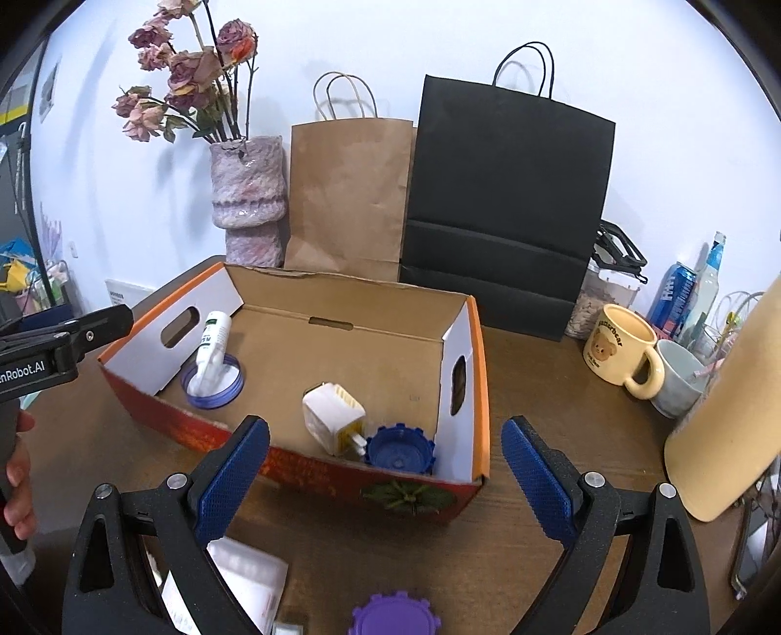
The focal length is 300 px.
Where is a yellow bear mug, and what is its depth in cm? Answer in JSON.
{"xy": [620, 344], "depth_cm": 28.8}
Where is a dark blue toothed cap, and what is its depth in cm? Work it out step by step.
Pixel: (400, 451)
Opposite edges: (367, 441), (433, 453)
Size in pixels = sqrt((433 - 367)^2 + (453 - 441)^2) = 67 px
Physical size ≈ 5.0 cm
Distance from the camera = focal length * physical size / size in pixels = 300 * 5.0 / 67 = 22.4 cm
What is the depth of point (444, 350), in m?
0.337
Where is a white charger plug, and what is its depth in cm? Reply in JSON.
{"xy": [332, 410], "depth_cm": 21.2}
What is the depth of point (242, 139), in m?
0.335
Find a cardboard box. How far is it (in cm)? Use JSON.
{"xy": [341, 303], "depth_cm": 35.7}
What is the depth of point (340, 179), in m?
0.396
